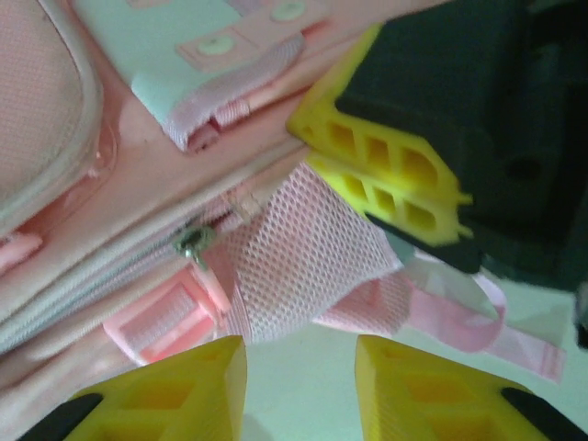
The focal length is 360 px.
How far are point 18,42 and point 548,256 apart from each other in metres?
0.204

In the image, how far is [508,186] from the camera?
73 millimetres

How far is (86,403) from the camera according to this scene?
0.061 metres

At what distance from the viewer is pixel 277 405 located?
22.1cm

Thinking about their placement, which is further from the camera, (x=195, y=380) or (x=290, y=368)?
(x=290, y=368)

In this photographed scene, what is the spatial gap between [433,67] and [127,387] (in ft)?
0.304

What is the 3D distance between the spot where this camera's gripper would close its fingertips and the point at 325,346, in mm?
149

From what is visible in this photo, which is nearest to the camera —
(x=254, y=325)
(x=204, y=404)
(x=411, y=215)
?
(x=204, y=404)

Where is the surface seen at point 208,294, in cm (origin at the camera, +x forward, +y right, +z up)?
(13.6, -3.3, -2.9)

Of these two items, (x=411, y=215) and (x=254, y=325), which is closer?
(x=411, y=215)

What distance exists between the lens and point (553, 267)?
7.7 cm

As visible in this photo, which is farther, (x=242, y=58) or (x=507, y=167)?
(x=242, y=58)

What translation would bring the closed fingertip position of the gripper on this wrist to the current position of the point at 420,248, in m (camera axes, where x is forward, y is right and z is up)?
(0.013, 0.035, 0.026)

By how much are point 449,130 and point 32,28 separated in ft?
0.580

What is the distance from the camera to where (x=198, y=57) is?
127 mm

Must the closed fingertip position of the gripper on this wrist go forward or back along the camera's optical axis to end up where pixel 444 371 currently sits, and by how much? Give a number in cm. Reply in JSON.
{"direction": "back", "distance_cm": 2.3}

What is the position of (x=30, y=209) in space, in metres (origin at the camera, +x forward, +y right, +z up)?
(0.113, -0.083, 0.003)

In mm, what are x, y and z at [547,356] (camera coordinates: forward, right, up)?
(261, 184, -101)

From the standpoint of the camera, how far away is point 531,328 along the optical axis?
26.3 cm

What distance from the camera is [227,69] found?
4.76 inches

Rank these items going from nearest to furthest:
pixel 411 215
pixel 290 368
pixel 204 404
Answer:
pixel 204 404 → pixel 411 215 → pixel 290 368

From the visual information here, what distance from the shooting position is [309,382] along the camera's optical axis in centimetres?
22.7

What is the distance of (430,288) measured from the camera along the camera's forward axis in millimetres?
253

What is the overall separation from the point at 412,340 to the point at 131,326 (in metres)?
0.186

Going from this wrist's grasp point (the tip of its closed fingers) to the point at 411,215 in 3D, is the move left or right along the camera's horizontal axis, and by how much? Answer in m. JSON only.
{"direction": "right", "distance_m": 0.031}

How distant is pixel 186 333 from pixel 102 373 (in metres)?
0.034

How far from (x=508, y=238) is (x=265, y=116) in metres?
0.083
